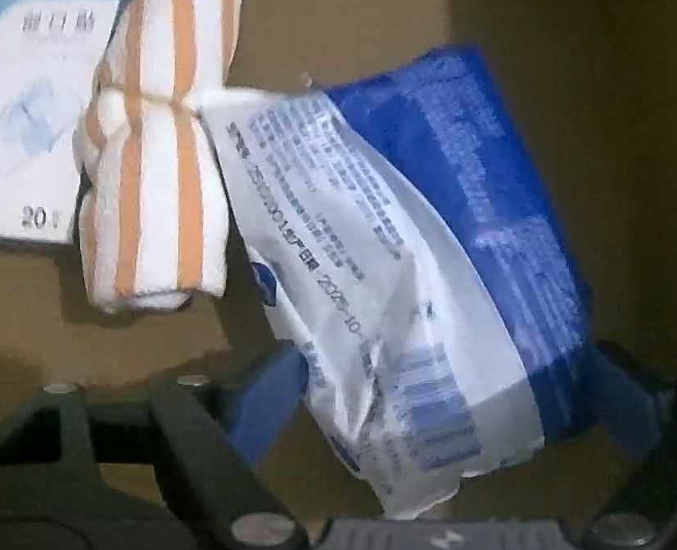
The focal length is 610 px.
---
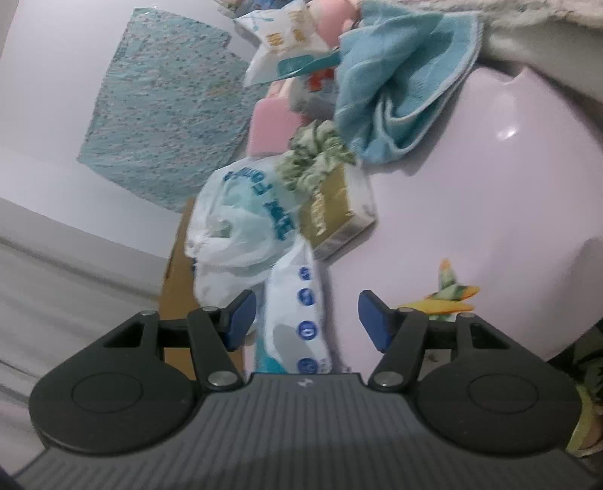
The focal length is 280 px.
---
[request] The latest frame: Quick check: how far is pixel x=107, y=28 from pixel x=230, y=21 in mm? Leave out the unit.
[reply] 900
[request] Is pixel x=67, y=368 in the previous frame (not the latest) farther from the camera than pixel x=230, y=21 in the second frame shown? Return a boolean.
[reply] False
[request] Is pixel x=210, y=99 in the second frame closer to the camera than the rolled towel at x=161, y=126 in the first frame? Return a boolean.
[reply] False
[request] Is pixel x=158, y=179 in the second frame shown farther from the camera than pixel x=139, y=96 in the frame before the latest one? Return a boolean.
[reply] True
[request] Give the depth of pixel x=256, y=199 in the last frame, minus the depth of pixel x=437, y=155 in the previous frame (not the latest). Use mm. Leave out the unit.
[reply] 146
